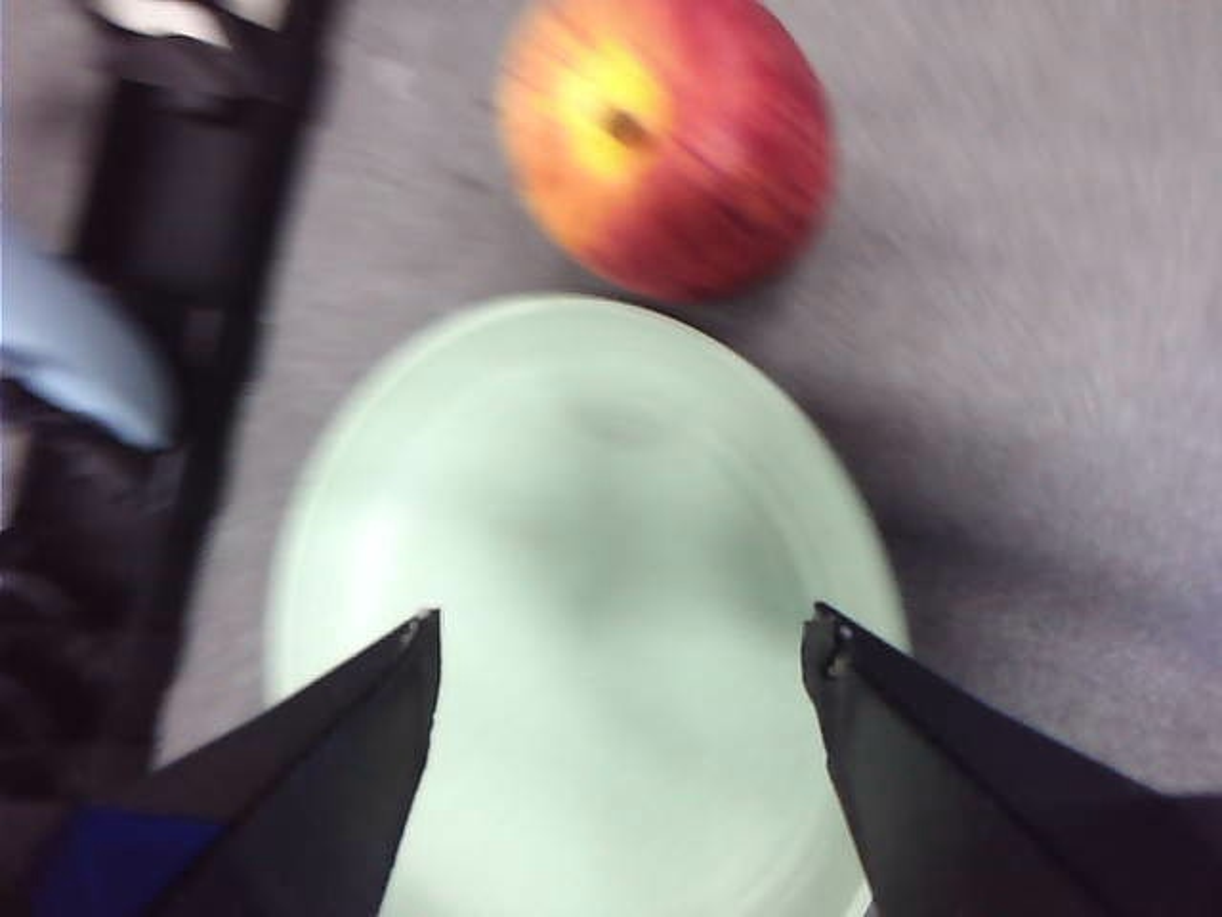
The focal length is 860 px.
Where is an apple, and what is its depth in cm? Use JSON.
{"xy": [669, 123], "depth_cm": 17.8}
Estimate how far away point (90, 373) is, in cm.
26.6
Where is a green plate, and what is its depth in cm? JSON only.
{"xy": [621, 516], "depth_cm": 25.0}
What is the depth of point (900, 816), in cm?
10.0
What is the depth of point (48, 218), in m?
0.417
